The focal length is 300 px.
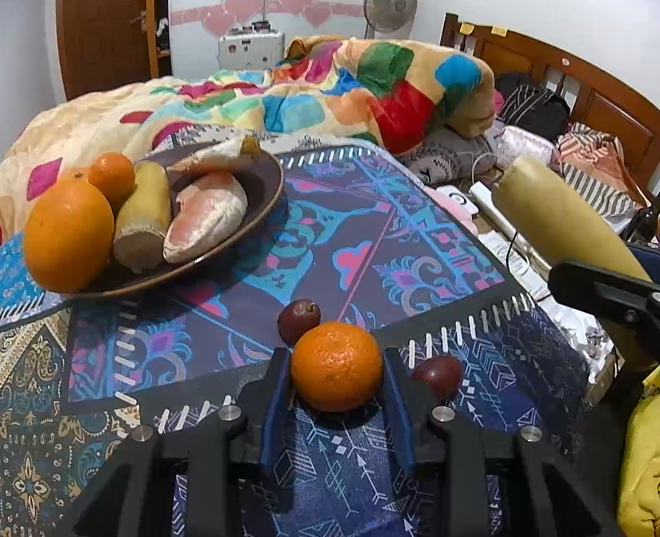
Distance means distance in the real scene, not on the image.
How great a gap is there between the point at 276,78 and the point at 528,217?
101.5cm

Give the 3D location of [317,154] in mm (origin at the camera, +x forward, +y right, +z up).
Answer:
(275, -12, 110)

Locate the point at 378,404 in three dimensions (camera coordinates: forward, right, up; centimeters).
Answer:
(11.9, 2.1, -5.8)

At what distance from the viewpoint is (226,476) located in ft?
0.170

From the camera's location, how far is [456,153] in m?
0.612

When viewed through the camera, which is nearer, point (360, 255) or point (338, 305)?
point (338, 305)

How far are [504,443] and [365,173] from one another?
0.234 metres

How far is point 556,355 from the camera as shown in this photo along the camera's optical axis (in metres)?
0.135

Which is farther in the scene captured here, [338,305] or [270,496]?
[338,305]

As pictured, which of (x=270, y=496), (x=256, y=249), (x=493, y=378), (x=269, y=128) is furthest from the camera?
(x=269, y=128)

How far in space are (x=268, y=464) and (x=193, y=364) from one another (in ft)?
0.262

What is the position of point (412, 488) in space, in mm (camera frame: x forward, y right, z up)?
(89, 32, -85)

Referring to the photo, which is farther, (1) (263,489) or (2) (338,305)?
(2) (338,305)

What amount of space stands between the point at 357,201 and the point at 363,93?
0.455 metres

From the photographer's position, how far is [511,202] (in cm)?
10.7

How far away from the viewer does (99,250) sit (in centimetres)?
12.2

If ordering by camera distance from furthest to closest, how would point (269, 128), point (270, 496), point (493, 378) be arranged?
point (269, 128)
point (493, 378)
point (270, 496)

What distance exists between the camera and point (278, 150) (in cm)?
27.2

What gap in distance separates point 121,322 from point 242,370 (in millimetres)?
81

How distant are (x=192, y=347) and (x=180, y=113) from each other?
47.4 centimetres

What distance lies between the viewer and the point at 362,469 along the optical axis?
0.096 m

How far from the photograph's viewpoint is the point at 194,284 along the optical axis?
16.0 centimetres

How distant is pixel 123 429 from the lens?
0.320ft
